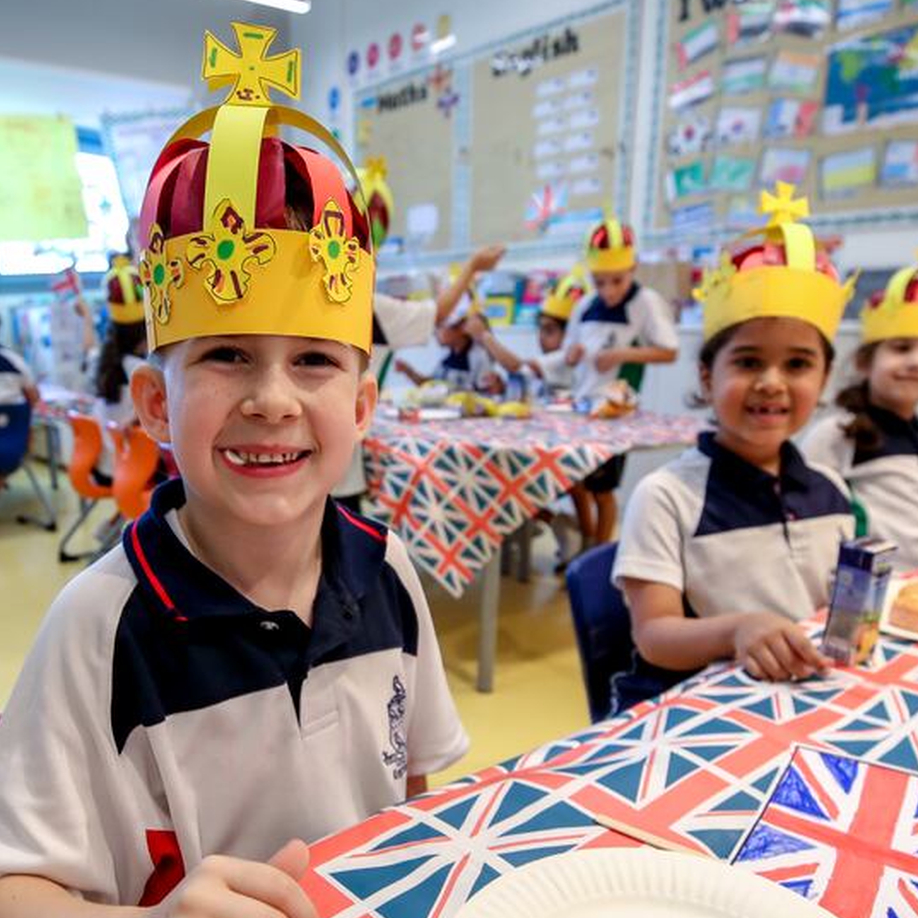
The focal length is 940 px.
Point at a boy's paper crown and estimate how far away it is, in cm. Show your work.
Position in the image: (245, 214)
Opposite edges: (235, 23), (265, 330)
Span in pixels = sqrt((265 - 235)^2 + (330 - 23)^2) = 308 px
Real span: about 22.8 cm
Distance = focal length * real span / span in pixels = 940 * 22.8 / 308 = 69.6 cm
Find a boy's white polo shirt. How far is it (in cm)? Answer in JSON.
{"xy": [207, 717], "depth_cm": 72.2}
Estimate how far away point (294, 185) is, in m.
0.72
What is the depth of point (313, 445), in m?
0.72
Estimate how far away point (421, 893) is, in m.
0.60
